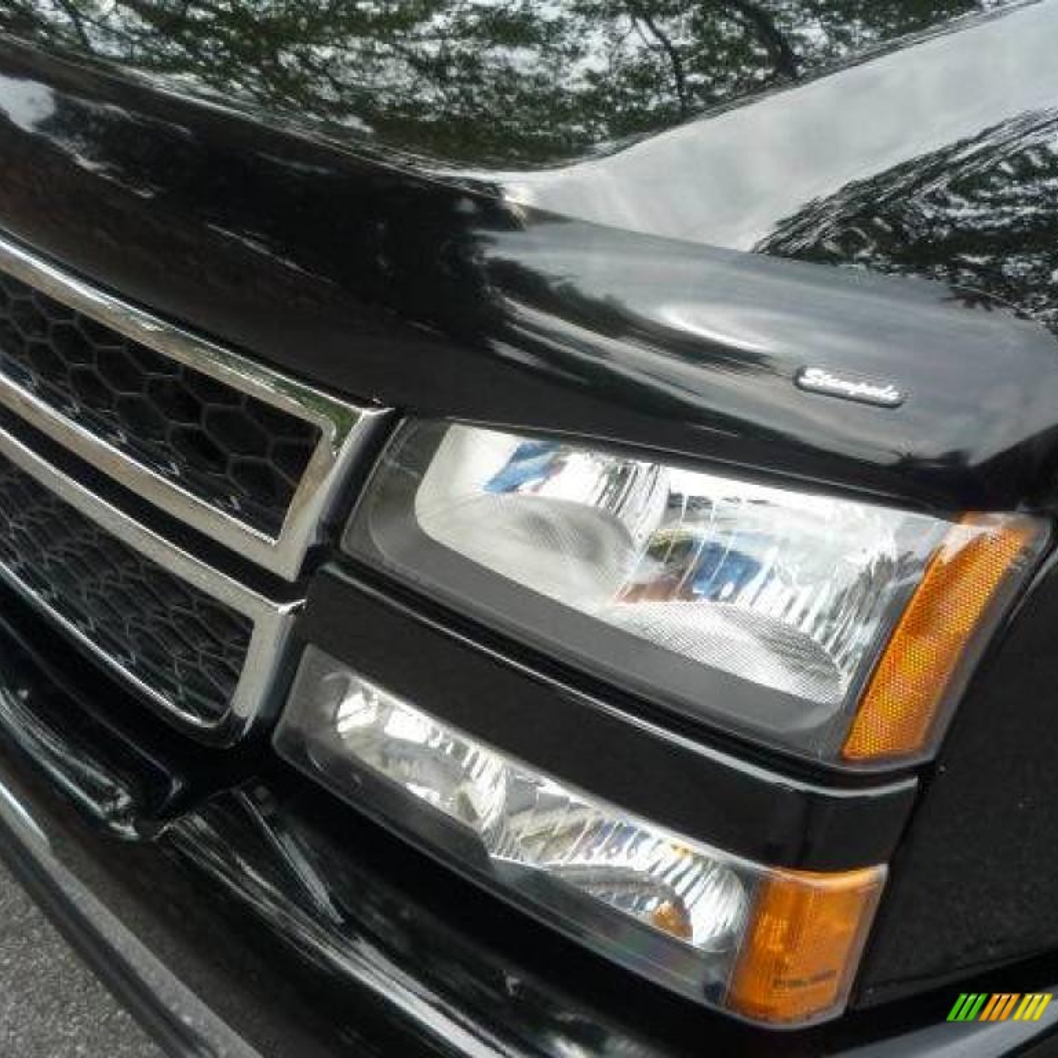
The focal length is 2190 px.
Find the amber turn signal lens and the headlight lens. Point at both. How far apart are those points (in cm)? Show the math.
Amber turn signal lens: at (936, 634), depth ≈ 145.3 cm
Headlight lens: at (668, 569), depth ≈ 154.0 cm
Difference across the image ≈ 17.1 cm
Depth difference = 154.0 - 145.3 = 8.7 cm
Distance = √(difference across the image² + depth difference²) = √(17.1² + 8.7²) = 19.2 cm
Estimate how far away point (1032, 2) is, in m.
1.863
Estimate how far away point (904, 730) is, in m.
1.466
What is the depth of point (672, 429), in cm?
147.8
